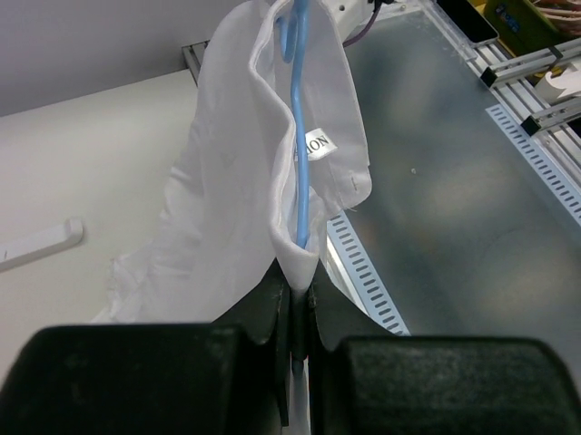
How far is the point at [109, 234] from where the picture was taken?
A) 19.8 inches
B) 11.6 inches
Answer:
A
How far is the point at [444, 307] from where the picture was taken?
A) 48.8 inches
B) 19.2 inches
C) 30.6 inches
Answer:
B
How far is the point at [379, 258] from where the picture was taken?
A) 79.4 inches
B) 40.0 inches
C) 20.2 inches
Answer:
C
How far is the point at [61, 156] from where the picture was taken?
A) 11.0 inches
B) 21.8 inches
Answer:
B
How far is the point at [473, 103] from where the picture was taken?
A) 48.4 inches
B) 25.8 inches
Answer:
B
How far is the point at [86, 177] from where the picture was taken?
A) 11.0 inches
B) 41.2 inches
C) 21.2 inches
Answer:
C
